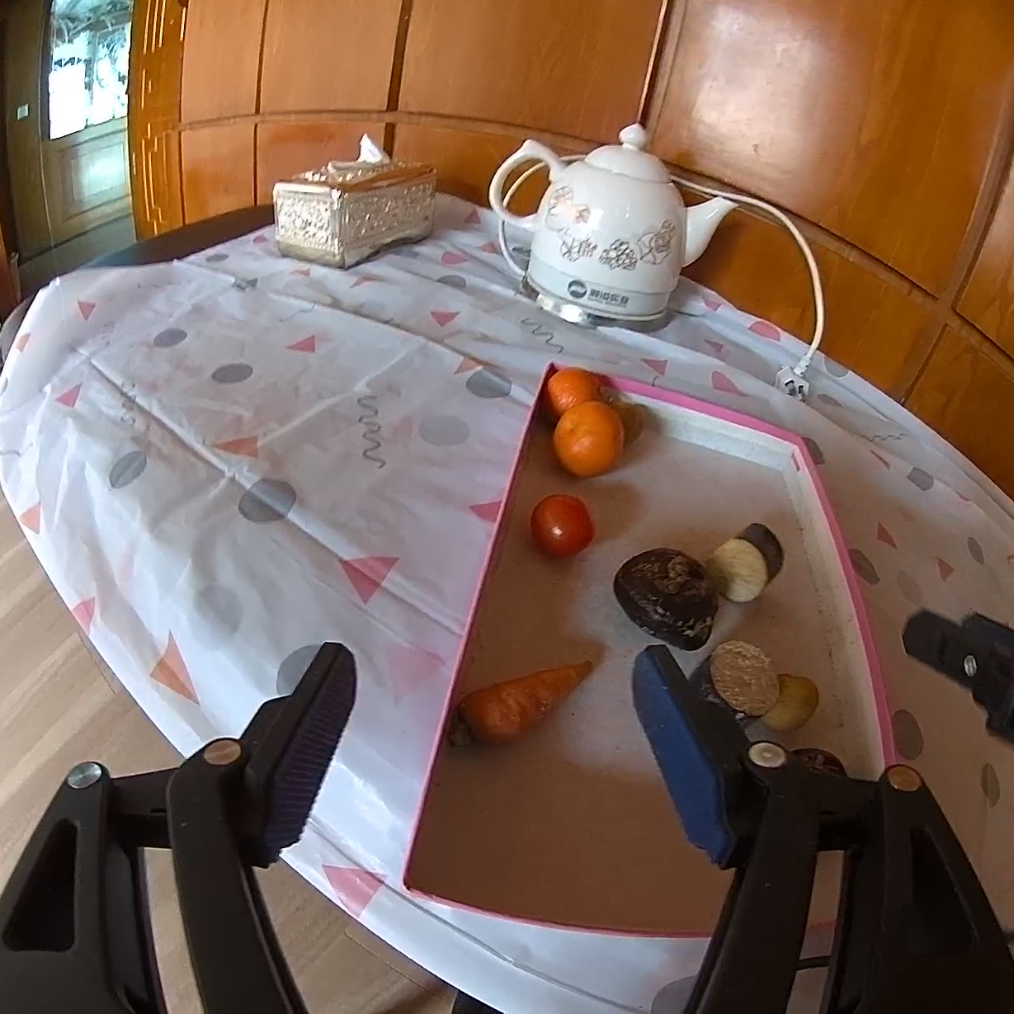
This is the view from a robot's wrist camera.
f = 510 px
1. what is distance of the tomato at x=563, y=524 to the camera
Give it in millimeters.
220 mm
2. Measured side to side, is the tomato at x=563, y=524 larger than 40 mm?
no
3. Compute the depth of the carrot in camera coordinates. Give it in millimeters.
155 mm
